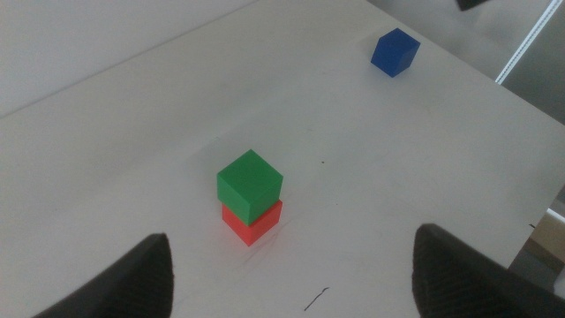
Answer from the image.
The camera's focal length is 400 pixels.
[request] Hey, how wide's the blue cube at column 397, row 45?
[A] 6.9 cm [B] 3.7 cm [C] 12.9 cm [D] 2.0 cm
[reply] A
